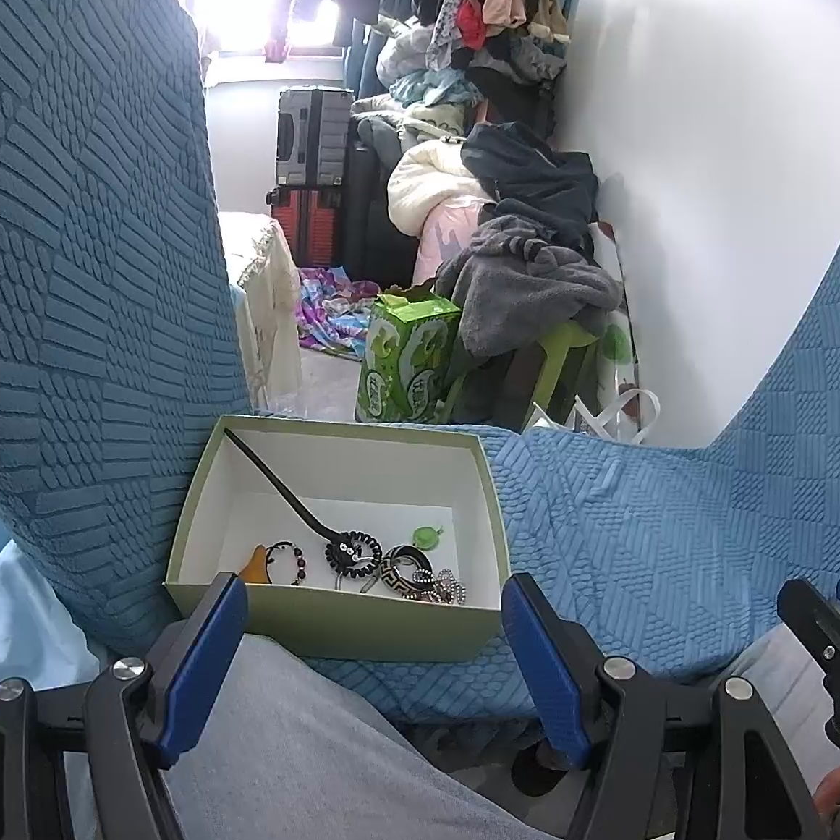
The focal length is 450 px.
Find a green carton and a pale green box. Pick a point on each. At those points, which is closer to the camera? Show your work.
Green carton: pixel (409, 335), depth ≈ 94.6 cm
Pale green box: pixel (384, 482), depth ≈ 45.4 cm
Comparison: 45.4 < 94.6
Answer: pale green box
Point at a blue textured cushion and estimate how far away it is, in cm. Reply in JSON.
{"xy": [66, 149], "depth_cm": 15.3}
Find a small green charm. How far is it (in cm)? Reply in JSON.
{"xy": [425, 537], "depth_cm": 44.5}
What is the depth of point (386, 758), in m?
0.20
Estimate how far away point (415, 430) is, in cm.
40.4
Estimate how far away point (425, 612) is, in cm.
29.0
